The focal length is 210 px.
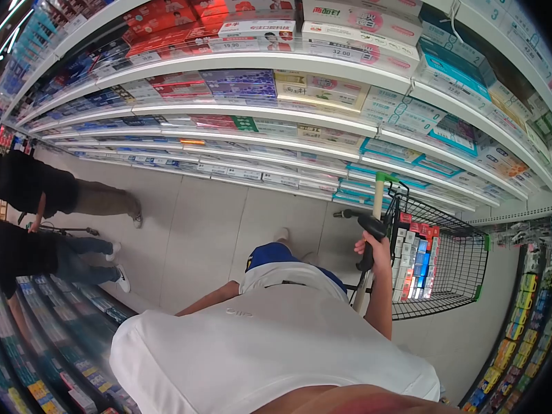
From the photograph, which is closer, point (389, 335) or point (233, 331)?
point (233, 331)

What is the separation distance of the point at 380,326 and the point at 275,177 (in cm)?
102.9

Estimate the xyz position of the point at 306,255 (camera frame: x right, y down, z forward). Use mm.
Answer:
(212, 333, 1433)

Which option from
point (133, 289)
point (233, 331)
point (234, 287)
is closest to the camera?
point (233, 331)

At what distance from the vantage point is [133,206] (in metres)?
1.560

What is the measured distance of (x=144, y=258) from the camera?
62.07 inches

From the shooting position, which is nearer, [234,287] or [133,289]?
[234,287]

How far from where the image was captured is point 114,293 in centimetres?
145.3

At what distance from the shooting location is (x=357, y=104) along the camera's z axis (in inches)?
18.42

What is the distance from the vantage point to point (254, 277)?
582 mm

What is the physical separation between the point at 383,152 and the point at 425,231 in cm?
46.5

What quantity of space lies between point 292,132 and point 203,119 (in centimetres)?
33.5

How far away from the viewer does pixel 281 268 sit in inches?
22.45

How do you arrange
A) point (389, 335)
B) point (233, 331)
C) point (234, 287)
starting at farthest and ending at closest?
point (234, 287), point (389, 335), point (233, 331)

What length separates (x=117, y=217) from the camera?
5.248 ft

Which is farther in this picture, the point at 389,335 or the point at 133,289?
the point at 133,289

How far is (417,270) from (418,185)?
1.312ft

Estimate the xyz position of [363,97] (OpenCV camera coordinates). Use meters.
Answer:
(0.216, -0.263, 0.435)

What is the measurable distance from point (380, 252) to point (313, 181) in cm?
75.3

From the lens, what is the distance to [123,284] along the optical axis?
4.905 feet

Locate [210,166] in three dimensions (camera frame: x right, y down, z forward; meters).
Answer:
(-0.427, -0.265, 1.338)

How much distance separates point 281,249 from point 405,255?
1.893 feet

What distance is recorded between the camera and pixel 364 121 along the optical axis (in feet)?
1.720
